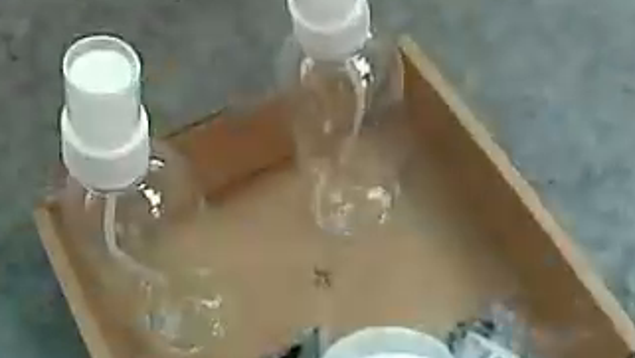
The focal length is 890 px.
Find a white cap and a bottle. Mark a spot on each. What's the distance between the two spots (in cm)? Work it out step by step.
White cap: at (105, 143), depth ~ 23.0 cm
Bottle: at (339, 72), depth ~ 27.5 cm
Gap across the image ~ 6.5 cm
Depth gap = 27.5 - 23.0 = 4.5 cm
Distance = sqrt(gap across the image**2 + depth gap**2) = sqrt(6.5**2 + 4.5**2) = 7.9 cm
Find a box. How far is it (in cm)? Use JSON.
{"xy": [469, 240], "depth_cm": 35.0}
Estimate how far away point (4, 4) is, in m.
0.42
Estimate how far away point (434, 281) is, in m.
0.34
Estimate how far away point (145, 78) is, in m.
0.40
